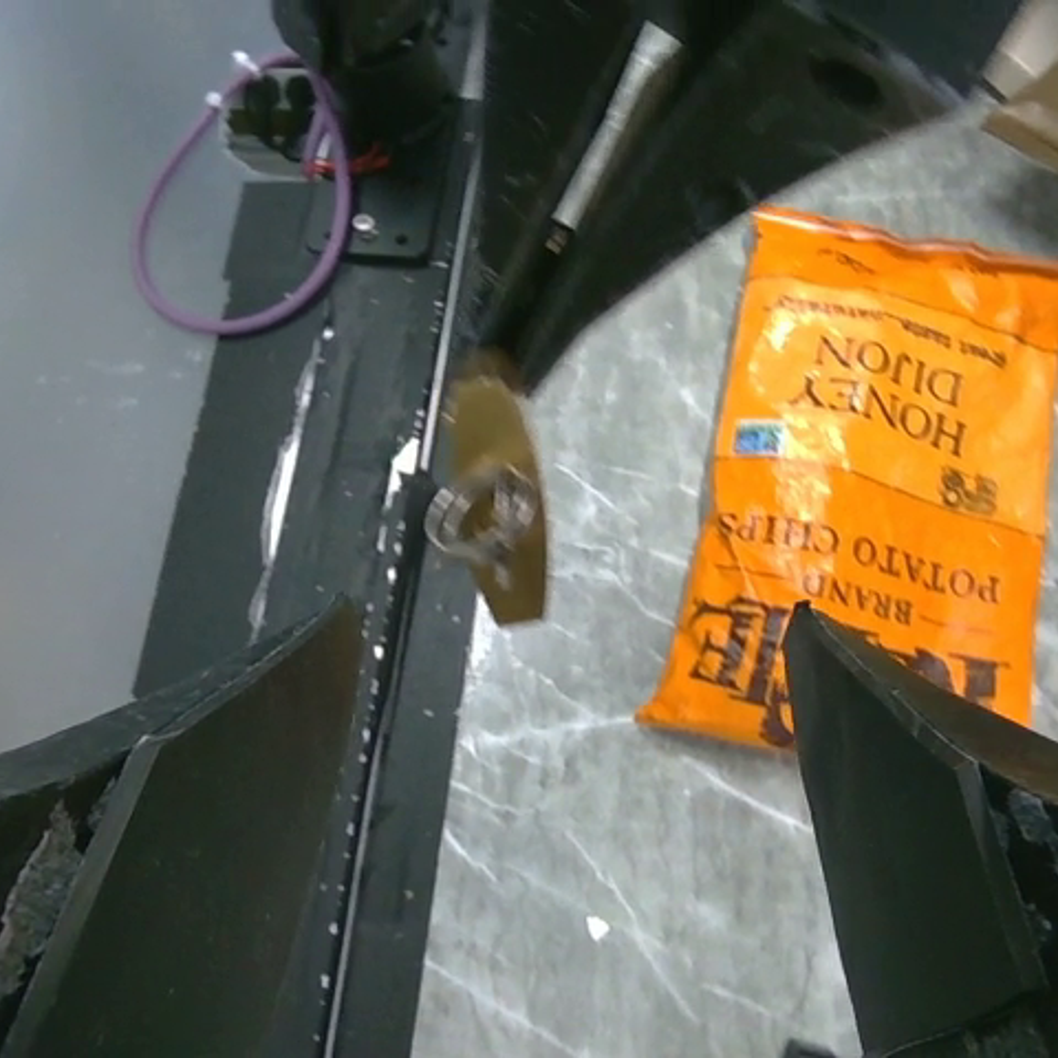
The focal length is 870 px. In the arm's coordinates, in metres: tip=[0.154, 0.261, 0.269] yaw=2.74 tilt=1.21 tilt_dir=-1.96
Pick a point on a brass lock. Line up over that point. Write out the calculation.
Brass lock: pixel (486, 519)
Going straight down, the gripper lands at: (567, 631)
Offset right in the image ≈ -0.009 m
Offset up in the image ≈ 0.007 m
Image right, in the arm's axes = (cos(yaw), sin(yaw)) = (cos(2.74), sin(2.74)) = (-0.920, 0.391)
Image up, in the arm's axes = (-sin(yaw), cos(yaw)) = (-0.391, -0.920)
Move = offset right × image right + offset up × image up = -0.009 × (-0.920, 0.391) + 0.007 × (-0.391, -0.920) = (0.006, -0.010) m
New position = tip + move = (0.154, 0.261) + (0.006, -0.010) = (0.160, 0.251) m
Length of the move = √(0.006² + (-0.010)²) = 0.012 m
Already lined up (within 0.02 m)? 0.012 < 0.02, so yes
